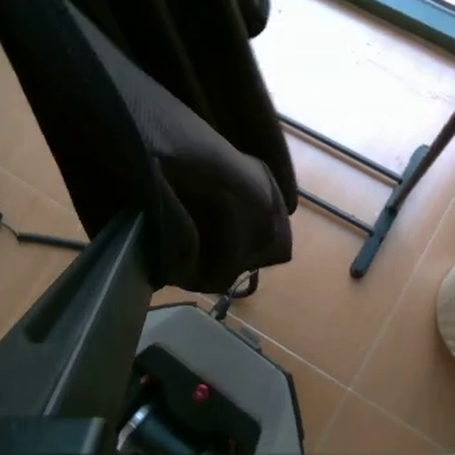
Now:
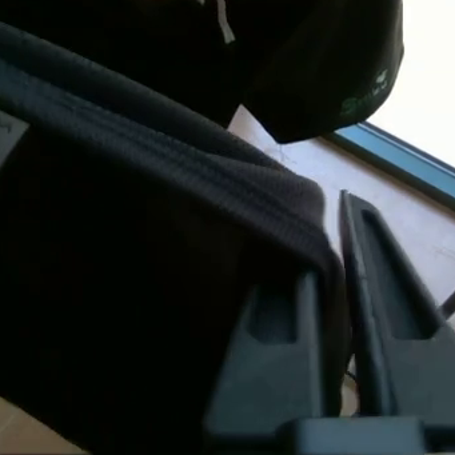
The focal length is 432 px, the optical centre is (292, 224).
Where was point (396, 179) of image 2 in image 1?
[389, 23]
